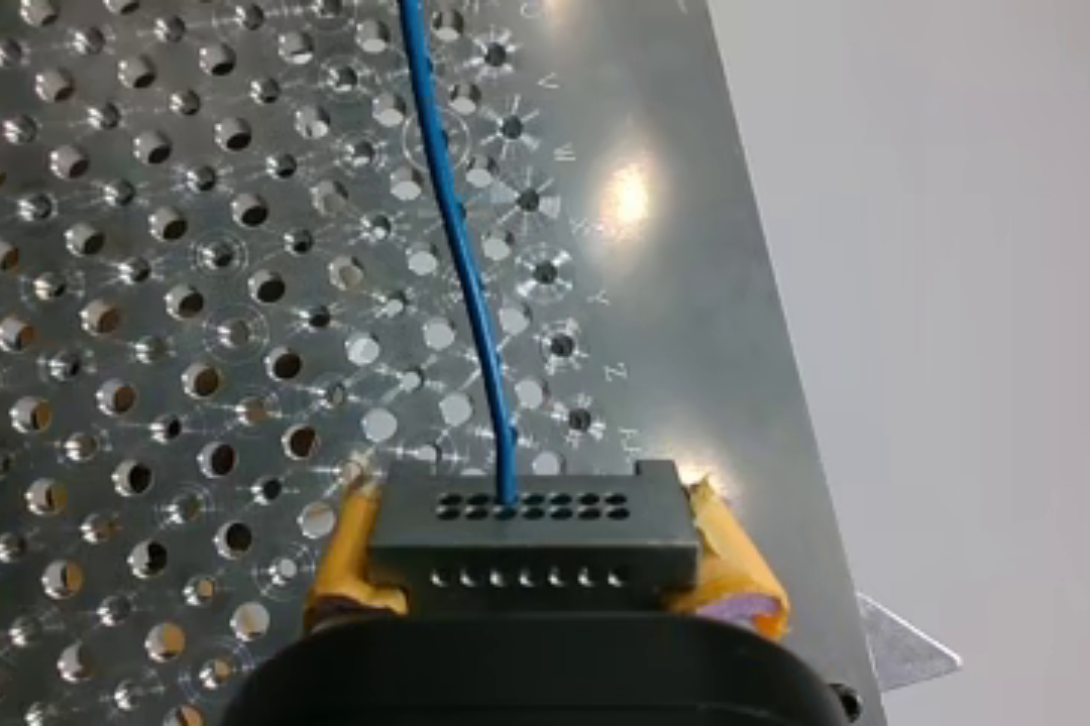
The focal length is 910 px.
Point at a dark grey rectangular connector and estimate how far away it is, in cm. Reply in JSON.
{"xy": [588, 549], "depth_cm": 11.5}
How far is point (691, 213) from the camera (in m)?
0.247
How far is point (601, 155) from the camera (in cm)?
24.5
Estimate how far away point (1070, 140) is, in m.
0.273
